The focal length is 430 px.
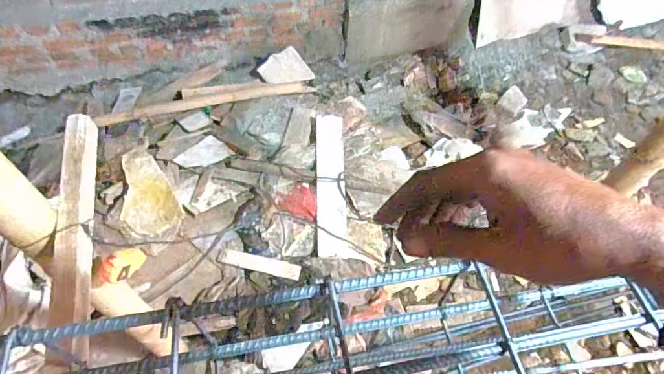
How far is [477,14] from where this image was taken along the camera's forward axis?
6.394 ft

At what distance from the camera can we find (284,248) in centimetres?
138.0

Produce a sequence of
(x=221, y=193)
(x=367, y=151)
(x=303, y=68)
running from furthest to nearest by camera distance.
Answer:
1. (x=303, y=68)
2. (x=367, y=151)
3. (x=221, y=193)

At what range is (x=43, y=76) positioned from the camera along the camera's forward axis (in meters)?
1.742

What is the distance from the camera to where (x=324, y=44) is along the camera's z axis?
198.4 centimetres

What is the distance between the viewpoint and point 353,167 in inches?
61.94

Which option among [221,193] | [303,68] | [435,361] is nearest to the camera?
[435,361]

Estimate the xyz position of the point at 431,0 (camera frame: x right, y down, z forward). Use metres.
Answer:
(0.451, -0.848, 1.951)

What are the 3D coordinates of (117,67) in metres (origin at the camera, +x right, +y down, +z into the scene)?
(-0.896, -0.499, 1.795)

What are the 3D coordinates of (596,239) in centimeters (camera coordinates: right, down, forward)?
(14.2, 2.8, 23.1)

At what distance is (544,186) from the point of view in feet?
0.795

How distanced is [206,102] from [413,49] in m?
1.005

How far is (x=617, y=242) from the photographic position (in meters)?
0.228

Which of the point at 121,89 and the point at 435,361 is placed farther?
the point at 121,89

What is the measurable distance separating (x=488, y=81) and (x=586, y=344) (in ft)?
3.859

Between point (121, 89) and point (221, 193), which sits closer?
point (221, 193)

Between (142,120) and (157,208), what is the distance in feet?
1.742

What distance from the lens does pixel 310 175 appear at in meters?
1.537

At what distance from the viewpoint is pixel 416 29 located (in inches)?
79.58

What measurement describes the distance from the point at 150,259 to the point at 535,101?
1.654 m

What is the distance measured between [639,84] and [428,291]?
1.420 meters

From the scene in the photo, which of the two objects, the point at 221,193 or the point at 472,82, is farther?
the point at 472,82

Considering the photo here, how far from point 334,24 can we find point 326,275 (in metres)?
1.192
